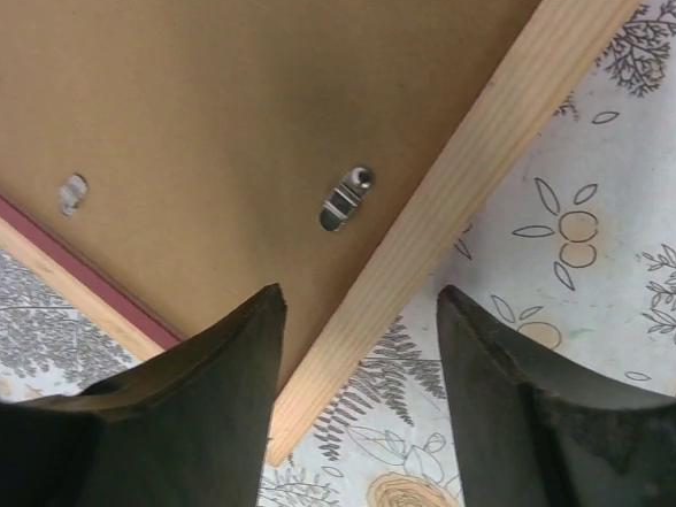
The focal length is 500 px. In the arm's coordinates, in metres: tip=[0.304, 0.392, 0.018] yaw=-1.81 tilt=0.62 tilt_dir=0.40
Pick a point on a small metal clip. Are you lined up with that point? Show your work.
Small metal clip: at (342, 202)
Spot straight below the gripper: (359, 297)
Error right in the image ≈ -0.009 m
Error up in the image ≈ 0.027 m
Image right, in the arm's axes = (cos(yaw), sin(yaw)) = (cos(-1.81), sin(-1.81)) = (-0.237, -0.972)
Image up, in the arm's axes = (-sin(yaw), cos(yaw)) = (0.972, -0.237)
Move = error right × image right + error up × image up = -0.009 × (-0.237, -0.972) + 0.027 × (0.972, -0.237) = (0.028, 0.002) m
New position = tip + move = (0.304, 0.392) + (0.028, 0.002) = (0.332, 0.394) m
Length of the move = √(0.028² + 0.002²) = 0.028 m
Lined up (within 0.02 m)? 0.028 ≥ 0.02, so no
